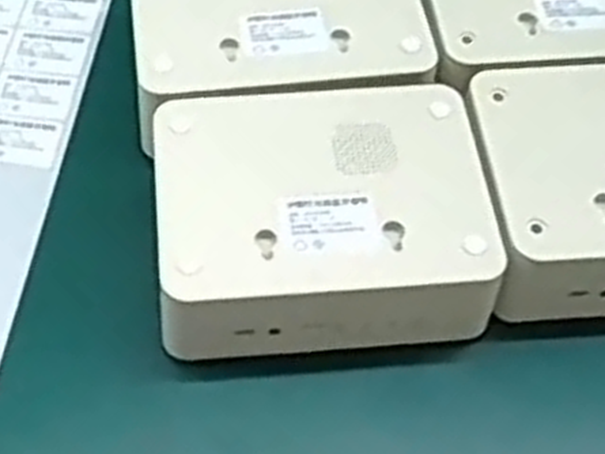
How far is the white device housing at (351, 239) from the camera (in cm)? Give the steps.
Opposite edges: (155, 228), (499, 228)
Physical span ≈ 15.2 cm
Apparent span = 499 − 155 = 344 px
Focal length ≈ 1060 px
Depth = focal length × physical span ÷ apparent span = 1060 × 15.2 ÷ 344 = 46.8 cm
